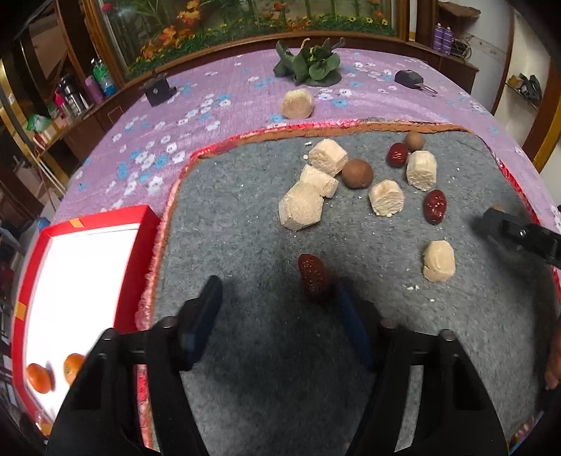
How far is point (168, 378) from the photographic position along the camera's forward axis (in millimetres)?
48

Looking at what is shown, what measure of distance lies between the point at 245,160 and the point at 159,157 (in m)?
0.14

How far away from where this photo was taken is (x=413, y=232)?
13.8 centimetres

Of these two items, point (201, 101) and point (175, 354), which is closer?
point (175, 354)

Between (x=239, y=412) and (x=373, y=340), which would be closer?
(x=373, y=340)

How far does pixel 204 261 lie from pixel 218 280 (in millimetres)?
42

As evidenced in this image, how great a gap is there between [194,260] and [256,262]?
46mm

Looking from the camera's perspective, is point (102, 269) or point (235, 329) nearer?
point (235, 329)

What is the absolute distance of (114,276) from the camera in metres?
0.15

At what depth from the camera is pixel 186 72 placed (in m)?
0.48

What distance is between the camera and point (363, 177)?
151 mm

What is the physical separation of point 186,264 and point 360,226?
128 millimetres

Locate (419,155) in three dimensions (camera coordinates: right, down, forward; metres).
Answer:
(0.119, -0.062, 0.146)

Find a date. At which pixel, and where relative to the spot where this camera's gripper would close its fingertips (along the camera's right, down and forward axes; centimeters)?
(313,277), offset (2.0, -0.7, -1.1)

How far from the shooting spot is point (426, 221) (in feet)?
0.46

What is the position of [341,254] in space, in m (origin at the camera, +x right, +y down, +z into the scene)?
(0.042, 0.017, 0.136)

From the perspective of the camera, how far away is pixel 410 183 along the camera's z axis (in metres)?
0.16

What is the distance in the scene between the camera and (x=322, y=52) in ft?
0.88
